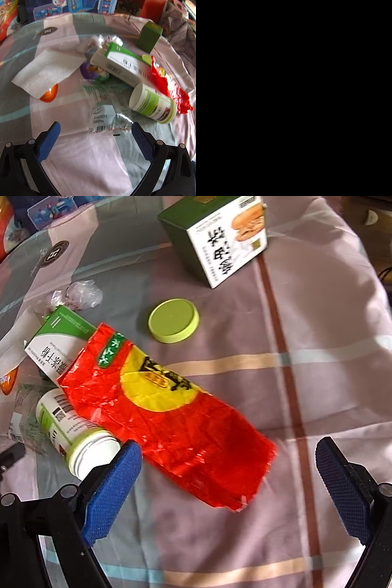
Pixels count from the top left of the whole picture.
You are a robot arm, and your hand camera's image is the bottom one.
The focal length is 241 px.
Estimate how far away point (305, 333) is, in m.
0.24
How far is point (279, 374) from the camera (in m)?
0.23
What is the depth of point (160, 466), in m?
0.19
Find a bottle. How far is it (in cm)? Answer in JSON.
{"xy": [76, 431], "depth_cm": 17.2}
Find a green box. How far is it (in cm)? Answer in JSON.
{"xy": [217, 231], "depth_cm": 21.2}
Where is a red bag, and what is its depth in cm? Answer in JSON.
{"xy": [170, 407], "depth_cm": 20.4}
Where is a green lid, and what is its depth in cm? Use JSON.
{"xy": [174, 320], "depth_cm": 25.2}
